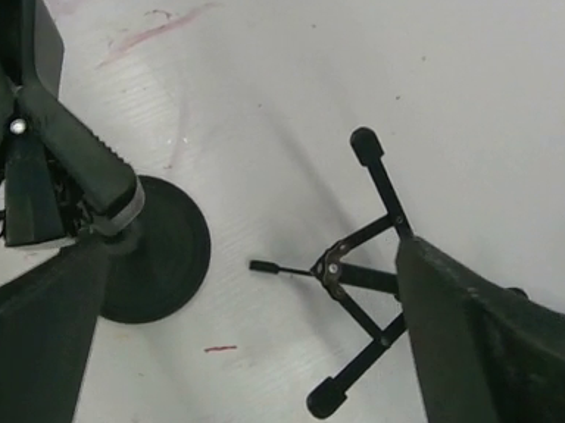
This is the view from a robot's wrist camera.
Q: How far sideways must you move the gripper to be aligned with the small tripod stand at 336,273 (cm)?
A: Should be 4.6 centimetres to the right.
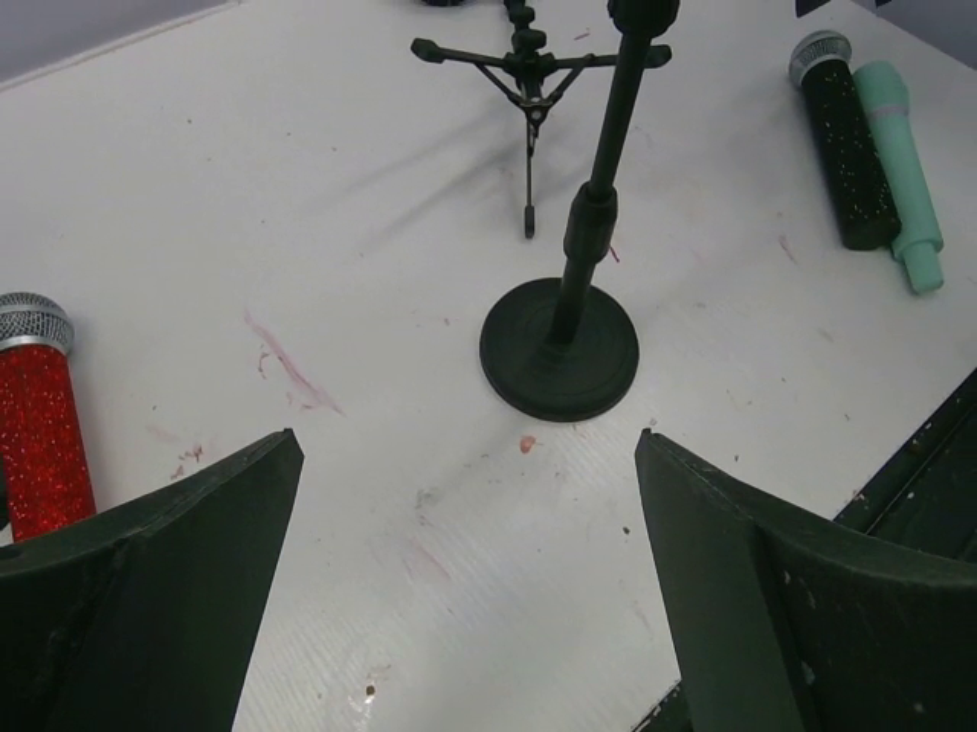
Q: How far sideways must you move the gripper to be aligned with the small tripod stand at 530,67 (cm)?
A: Should be 3.5 centimetres to the right.
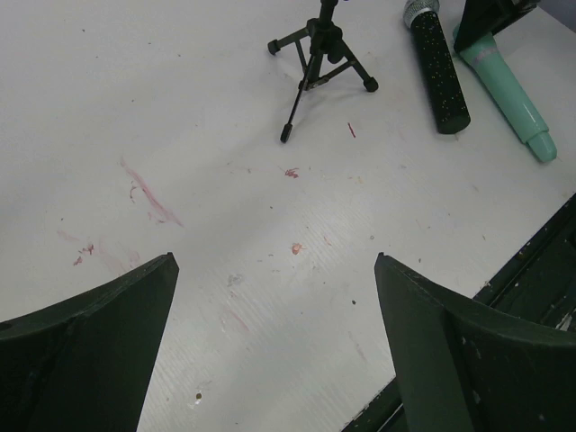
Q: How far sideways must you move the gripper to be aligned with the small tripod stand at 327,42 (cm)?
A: Should be 4.6 centimetres to the right.
